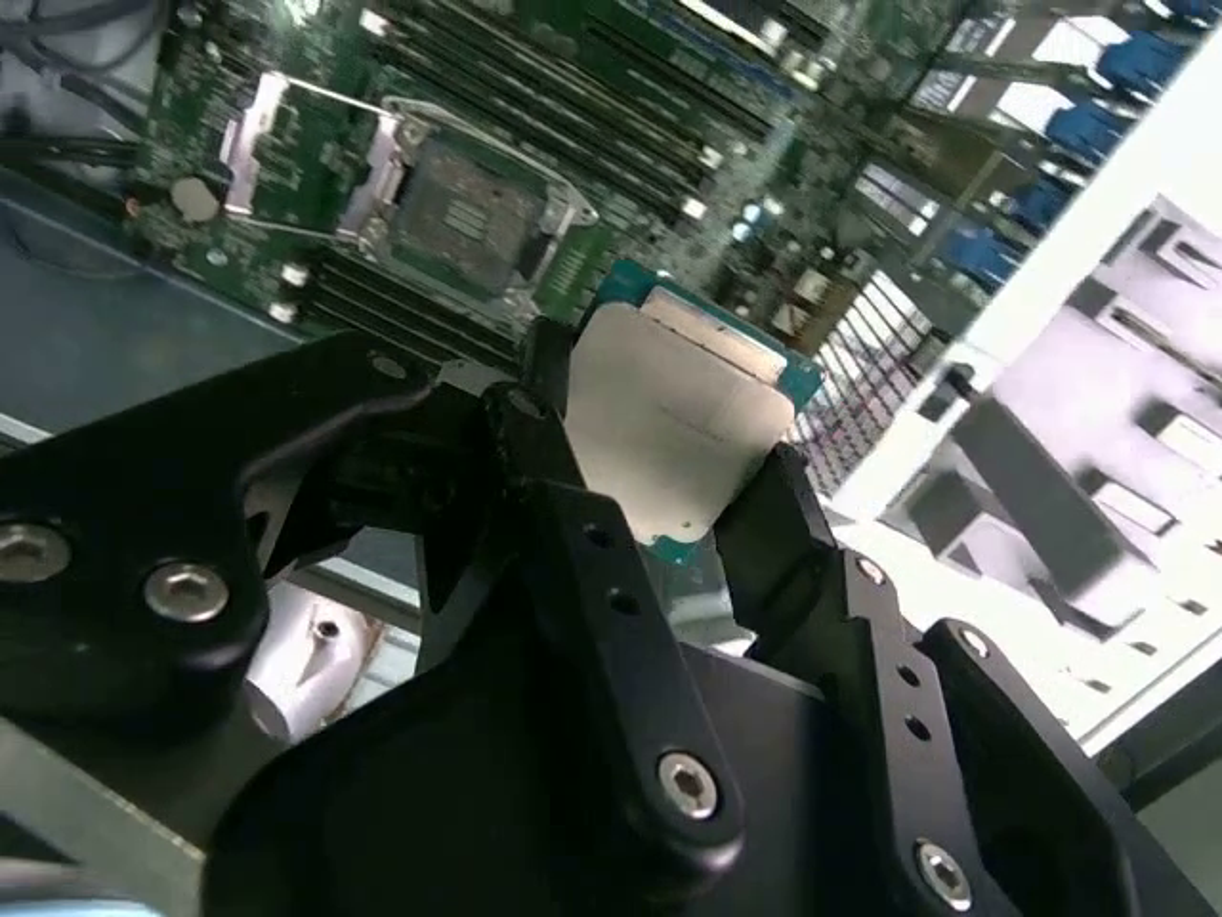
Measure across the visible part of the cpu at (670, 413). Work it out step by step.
True size ≈ 4.3 cm
Opposite edges: (575, 345), (753, 473)
Apparent size = √((753 - 575)² + (473 - 345)²) = 219 px
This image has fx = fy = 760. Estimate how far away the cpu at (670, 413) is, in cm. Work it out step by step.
Depth = focal length · true size / apparent size = 760 · 4.3 / 219 = 14.9 cm
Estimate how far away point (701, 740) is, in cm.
6.8
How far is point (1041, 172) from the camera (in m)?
0.23
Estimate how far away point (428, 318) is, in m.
0.37
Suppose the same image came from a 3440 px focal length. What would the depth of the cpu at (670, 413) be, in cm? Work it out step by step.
Depth = focal length · true size / apparent size = 3440 · 4.3 / 219 = 67.5 cm
